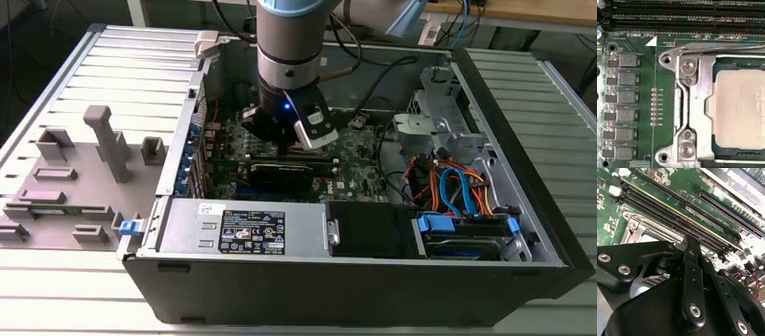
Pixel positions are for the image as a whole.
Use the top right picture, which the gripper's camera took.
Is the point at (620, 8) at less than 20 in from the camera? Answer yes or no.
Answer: yes
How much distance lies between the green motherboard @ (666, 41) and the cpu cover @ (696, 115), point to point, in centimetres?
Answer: 4.7 cm
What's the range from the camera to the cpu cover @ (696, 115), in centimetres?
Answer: 18.3 cm
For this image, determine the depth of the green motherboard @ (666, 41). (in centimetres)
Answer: 19.4 cm
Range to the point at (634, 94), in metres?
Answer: 0.184 m
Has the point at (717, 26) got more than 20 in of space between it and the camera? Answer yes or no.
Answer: no
